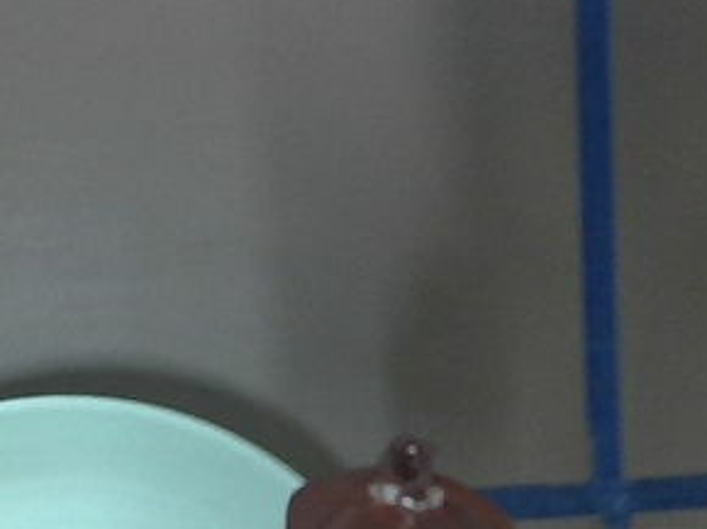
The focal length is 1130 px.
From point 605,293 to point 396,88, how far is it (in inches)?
3.34

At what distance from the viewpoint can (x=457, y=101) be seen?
0.327m

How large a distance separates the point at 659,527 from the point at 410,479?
19.1 cm

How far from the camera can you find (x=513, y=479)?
12.99 inches

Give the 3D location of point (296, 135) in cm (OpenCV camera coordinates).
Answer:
(-1.6, -3.7, 32.3)

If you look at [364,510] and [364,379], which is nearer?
[364,510]

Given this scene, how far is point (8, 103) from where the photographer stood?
31.5 cm

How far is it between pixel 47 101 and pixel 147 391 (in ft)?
0.285

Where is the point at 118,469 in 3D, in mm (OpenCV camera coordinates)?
(-65, 57, 309)

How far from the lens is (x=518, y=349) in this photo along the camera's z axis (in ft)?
1.081

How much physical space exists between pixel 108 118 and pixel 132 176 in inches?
0.70

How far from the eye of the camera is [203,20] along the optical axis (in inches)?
12.58

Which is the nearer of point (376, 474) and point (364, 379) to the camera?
point (376, 474)

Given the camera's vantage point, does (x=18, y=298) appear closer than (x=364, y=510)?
No

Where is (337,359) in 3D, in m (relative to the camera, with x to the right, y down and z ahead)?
(-0.005, 0.027, 0.325)

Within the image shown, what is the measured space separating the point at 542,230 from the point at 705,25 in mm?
76

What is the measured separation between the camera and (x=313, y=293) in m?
0.324

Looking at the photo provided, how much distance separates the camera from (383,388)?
0.326 metres

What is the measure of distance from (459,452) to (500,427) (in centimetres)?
1.4

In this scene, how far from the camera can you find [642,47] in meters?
0.332

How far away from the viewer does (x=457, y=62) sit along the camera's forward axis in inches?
12.86
